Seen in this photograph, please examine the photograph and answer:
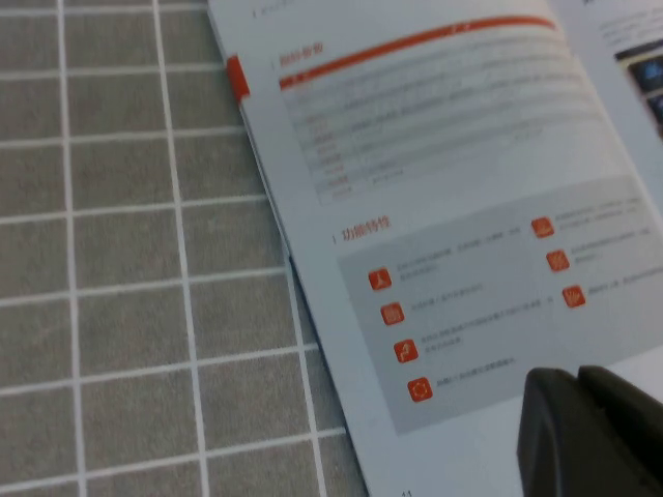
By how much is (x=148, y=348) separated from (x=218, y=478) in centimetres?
6.3

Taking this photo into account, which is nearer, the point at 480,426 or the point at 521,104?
the point at 480,426

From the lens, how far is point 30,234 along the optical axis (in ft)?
0.933

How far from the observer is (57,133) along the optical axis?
11.99 inches

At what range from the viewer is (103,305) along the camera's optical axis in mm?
278

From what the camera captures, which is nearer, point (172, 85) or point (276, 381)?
point (276, 381)

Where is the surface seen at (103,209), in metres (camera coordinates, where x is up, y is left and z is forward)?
(0.022, 0.105, 0.294)

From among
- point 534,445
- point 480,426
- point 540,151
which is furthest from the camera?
point 540,151

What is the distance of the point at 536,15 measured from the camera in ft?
1.108

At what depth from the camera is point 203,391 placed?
0.273 meters

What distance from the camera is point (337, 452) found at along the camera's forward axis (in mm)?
273

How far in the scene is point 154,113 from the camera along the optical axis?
317mm

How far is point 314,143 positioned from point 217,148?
0.049 metres

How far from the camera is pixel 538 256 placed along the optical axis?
289mm

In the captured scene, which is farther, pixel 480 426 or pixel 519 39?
pixel 519 39

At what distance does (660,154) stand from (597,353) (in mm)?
117

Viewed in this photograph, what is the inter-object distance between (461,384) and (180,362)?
0.403 feet

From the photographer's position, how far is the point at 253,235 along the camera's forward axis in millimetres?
301

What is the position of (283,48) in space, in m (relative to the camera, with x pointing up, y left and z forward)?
(0.108, 0.023, 0.324)

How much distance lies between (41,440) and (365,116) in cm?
20.6

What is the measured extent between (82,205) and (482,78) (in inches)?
8.00

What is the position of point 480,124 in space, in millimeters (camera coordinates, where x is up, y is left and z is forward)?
(65, -75, 308)

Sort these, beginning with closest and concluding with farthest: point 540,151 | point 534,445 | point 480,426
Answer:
point 534,445 → point 480,426 → point 540,151
